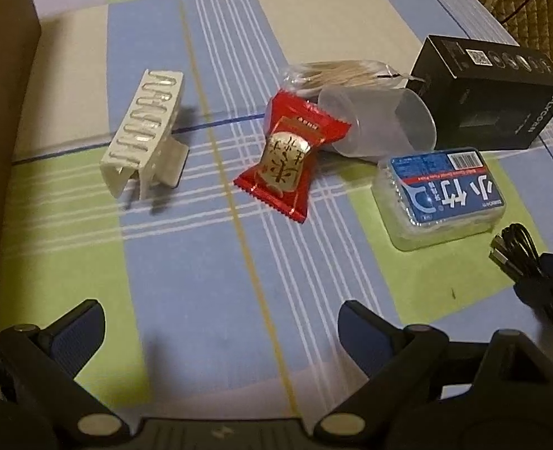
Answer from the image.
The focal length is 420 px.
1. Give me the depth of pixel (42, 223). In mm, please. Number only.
228
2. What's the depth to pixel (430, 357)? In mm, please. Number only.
90
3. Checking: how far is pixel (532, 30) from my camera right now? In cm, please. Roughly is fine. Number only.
69
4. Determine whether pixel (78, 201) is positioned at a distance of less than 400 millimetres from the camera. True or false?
True.
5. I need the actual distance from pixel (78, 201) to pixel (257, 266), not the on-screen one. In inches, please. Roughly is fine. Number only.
5
